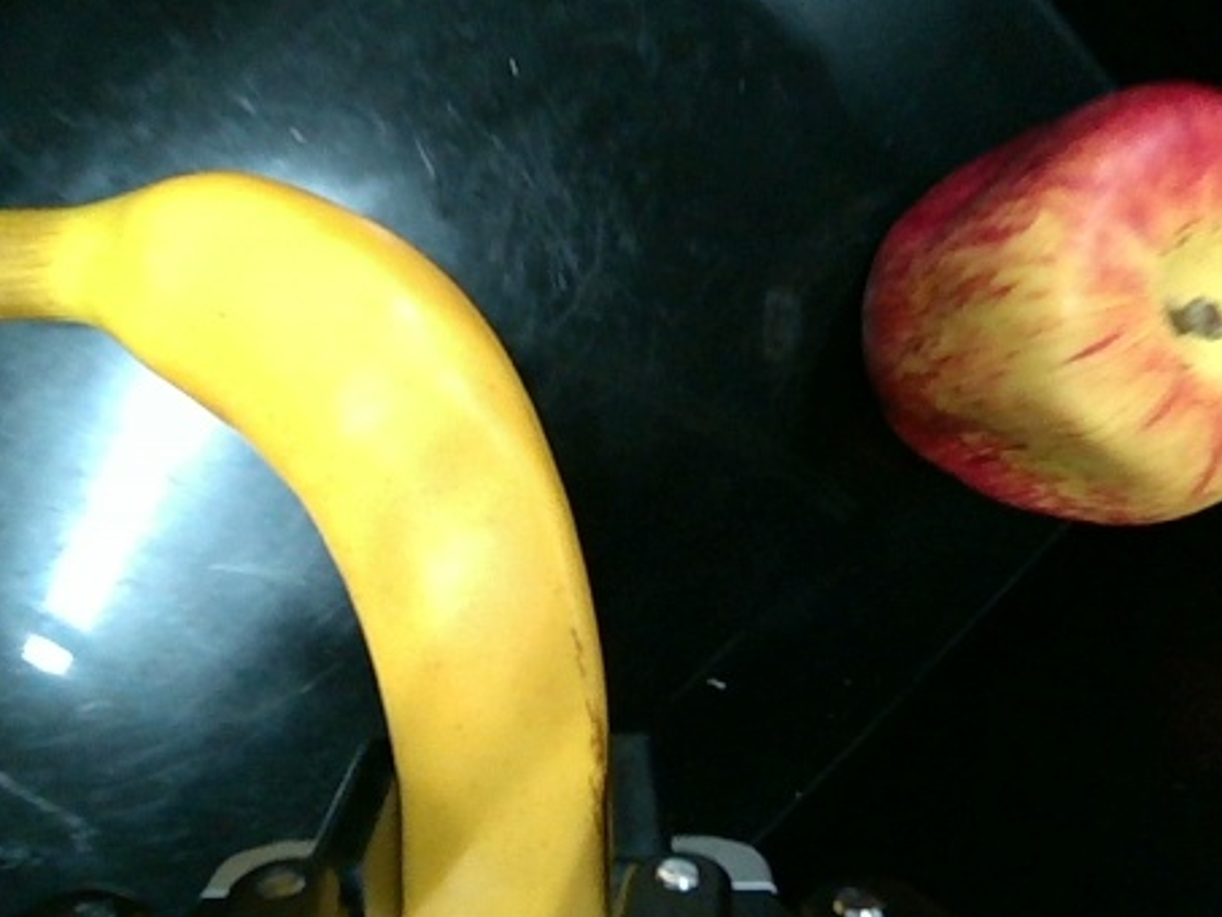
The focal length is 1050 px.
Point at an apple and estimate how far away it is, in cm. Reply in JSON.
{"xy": [1120, 316], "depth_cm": 14.9}
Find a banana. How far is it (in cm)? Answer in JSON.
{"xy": [257, 295], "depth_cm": 14.3}
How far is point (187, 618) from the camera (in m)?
0.20
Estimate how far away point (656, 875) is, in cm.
11.7
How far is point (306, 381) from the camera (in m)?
0.14
